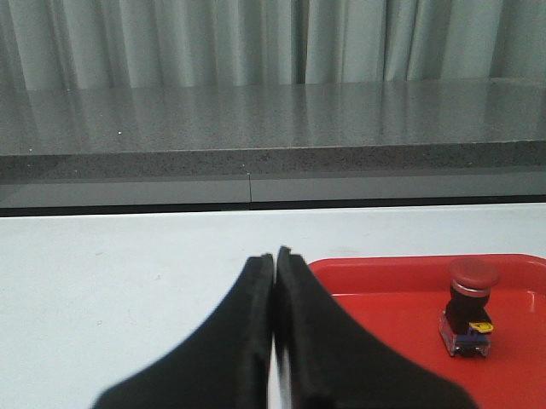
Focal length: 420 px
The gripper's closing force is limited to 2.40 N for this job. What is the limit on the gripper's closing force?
2.40 N
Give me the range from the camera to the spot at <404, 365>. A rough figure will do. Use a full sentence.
Seen from the camera, the spot at <404, 365> lies at a depth of 0.06 m.
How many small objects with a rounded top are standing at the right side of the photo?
There is one.
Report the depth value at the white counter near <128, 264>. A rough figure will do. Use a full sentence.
From the look of it, the white counter near <128, 264> is 0.49 m from the camera.
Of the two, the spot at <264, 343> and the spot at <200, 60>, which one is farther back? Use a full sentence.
Of the spot at <264, 343> and the spot at <200, 60>, the more distant from the viewpoint is the spot at <200, 60>.
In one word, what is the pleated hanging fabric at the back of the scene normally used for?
Covering
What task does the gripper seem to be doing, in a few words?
Reaching toward a red tray
